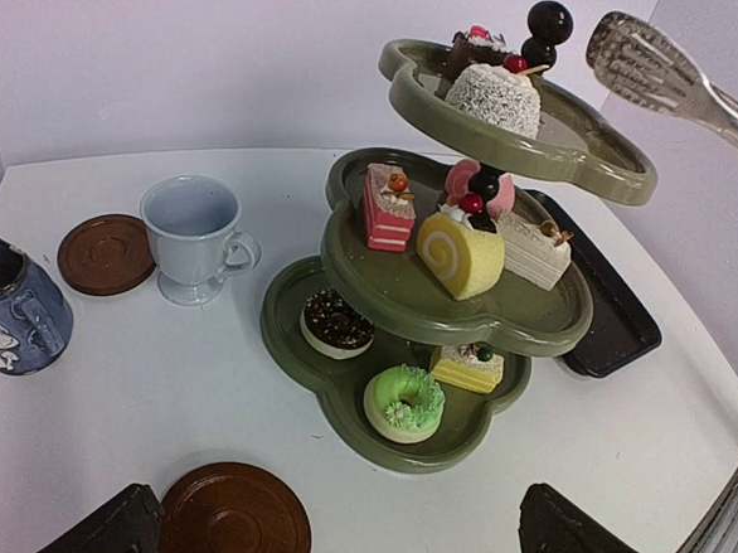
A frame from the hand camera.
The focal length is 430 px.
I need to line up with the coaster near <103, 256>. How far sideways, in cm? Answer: 24.2 left
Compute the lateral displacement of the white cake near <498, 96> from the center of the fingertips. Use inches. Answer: 3.1 right
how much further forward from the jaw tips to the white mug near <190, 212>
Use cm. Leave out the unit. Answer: 30.5
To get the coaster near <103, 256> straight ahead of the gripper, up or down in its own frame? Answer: down
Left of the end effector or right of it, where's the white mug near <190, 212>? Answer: left
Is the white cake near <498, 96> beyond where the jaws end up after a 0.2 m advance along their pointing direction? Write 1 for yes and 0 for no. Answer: 0
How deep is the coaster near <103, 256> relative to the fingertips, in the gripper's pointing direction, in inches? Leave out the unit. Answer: 12.0
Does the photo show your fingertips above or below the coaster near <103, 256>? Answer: below
